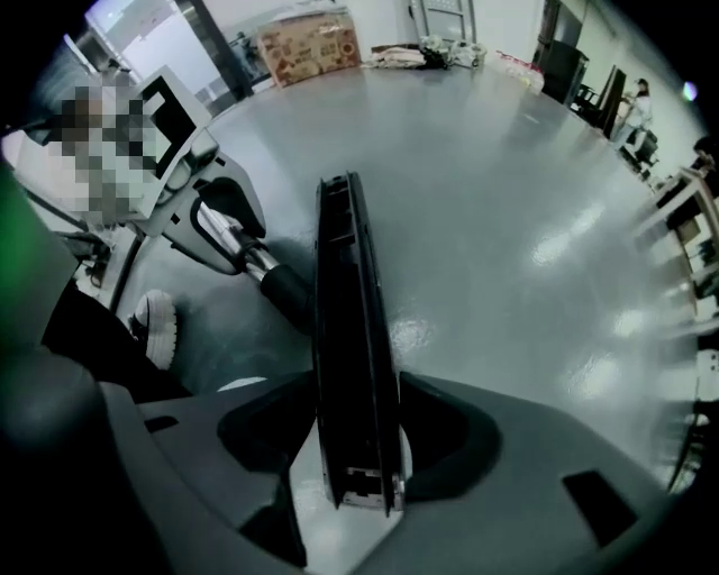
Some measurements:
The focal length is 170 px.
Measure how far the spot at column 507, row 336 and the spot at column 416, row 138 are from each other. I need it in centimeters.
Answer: about 34.9 cm
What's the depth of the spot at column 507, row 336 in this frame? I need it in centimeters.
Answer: about 13.6 cm
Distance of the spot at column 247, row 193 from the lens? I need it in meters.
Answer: about 0.158 m
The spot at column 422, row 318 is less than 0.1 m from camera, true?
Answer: no
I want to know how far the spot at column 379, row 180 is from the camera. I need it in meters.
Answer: about 0.222 m
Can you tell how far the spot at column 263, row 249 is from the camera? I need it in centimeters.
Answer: about 17.7 cm
